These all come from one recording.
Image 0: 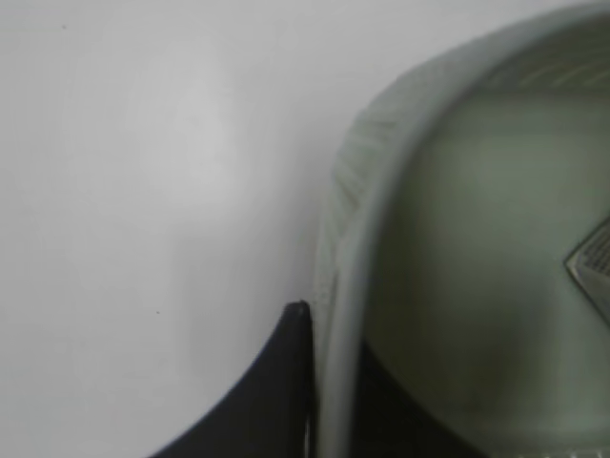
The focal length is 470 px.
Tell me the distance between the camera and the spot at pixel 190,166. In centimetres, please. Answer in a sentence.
The spot at pixel 190,166 sits 22.5 centimetres from the camera.
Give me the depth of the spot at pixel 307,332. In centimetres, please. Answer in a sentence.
The spot at pixel 307,332 is at a depth of 10.5 centimetres.
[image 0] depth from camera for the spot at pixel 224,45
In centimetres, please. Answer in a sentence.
Seen from the camera, the spot at pixel 224,45 lies at a depth of 21.5 centimetres.
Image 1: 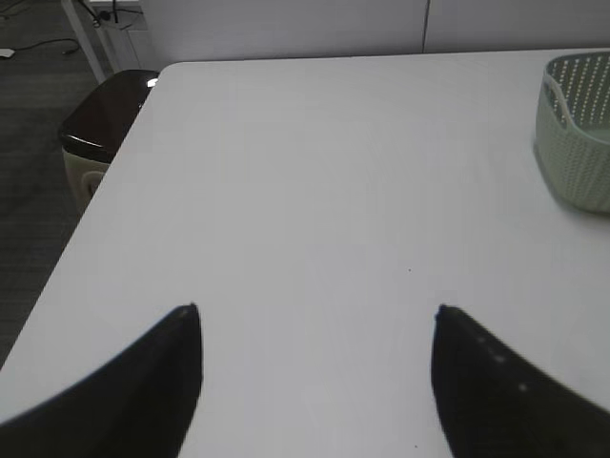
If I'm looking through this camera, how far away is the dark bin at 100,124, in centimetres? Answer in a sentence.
The distance between the lens and the dark bin at 100,124 is 75.1 centimetres.
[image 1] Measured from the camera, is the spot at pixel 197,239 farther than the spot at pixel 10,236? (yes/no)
No
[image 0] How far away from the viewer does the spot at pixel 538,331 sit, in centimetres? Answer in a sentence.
The distance from the camera to the spot at pixel 538,331 is 19.4 centimetres.
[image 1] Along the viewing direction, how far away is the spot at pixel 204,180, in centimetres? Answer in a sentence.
The spot at pixel 204,180 appears at a camera distance of 53.0 centimetres.
